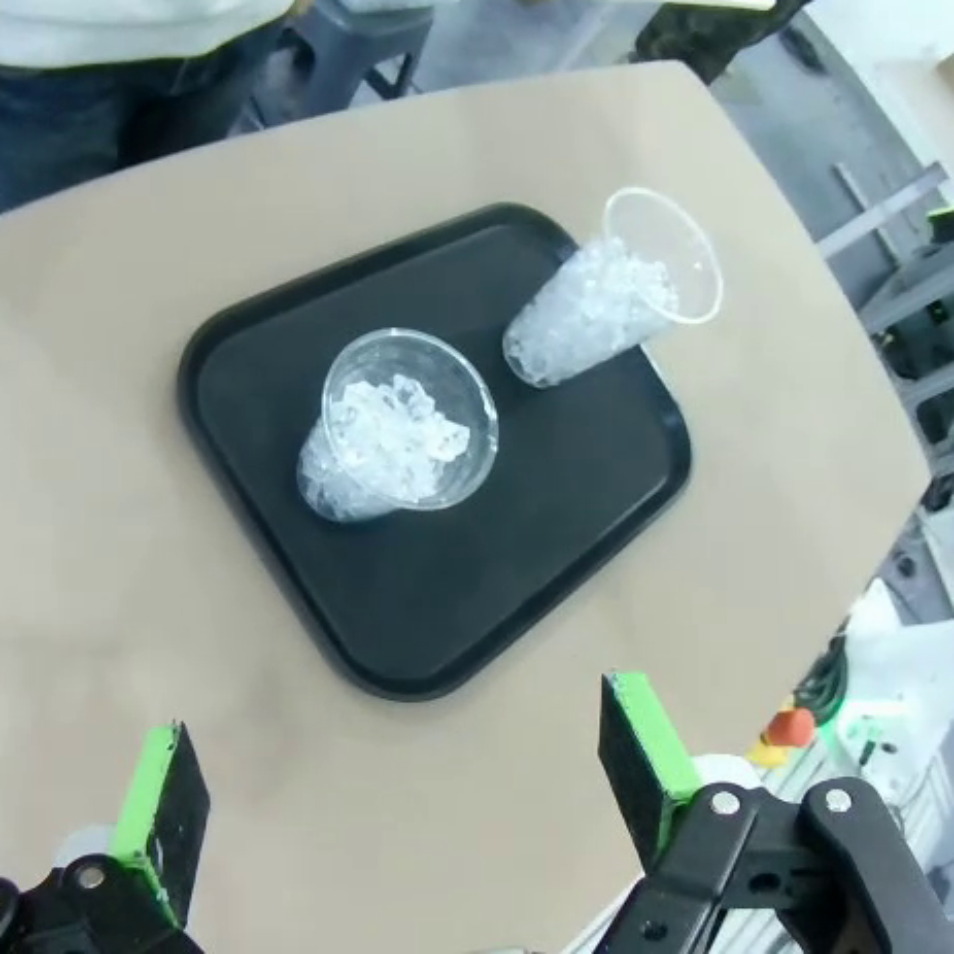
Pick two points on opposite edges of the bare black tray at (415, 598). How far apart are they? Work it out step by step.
Real span ≈ 26.8 cm
Edges: (338, 265), (549, 607)
Apparent span = √((549 - 338)² + (607 - 265)²) = 402 px
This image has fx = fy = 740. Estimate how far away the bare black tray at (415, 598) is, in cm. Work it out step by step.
Depth = focal length × real span / apparent span = 740 × 26.8 / 402 = 49.3 cm
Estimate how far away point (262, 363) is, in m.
0.450
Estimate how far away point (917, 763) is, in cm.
70.8
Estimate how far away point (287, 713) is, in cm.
40.8
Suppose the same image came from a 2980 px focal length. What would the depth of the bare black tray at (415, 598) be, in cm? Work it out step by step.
Depth = focal length × real span / apparent span = 2980 × 26.8 / 402 = 198.7 cm
